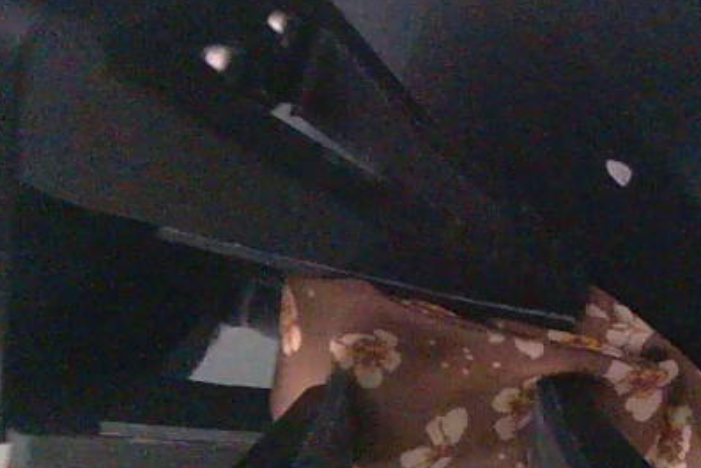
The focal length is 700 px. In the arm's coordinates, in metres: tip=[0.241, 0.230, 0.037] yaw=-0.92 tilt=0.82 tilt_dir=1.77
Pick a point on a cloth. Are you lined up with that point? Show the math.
Cloth: pixel (448, 380)
Where the gripper would land if lowered straight down: (577, 353)
Offset right in the picture ≈ 0.001 m
Offset up in the picture ≈ 0.007 m (measured parallel to the ground, though from here the point appears below the landing spot)
Picture right, in the arm's axes = (cos(yaw), sin(yaw)) = (cos(-0.92), sin(-0.92)) = (0.606, -0.796)
Picture up, in the arm's axes = (-sin(yaw), cos(yaw)) = (0.796, 0.606)
Move = offset right · picture right + offset up · picture up = 0.001 · (0.606, -0.796) + 0.007 · (0.796, 0.606) = (0.006, 0.003) m
Goal = tip + move = (0.241, 0.230) + (0.006, 0.003) = (0.247, 0.233) m
Length of the move = √(0.006² + 0.003²) = 0.007 m
Lined up (within 0.02 m)? 0.007 < 0.02, so yes
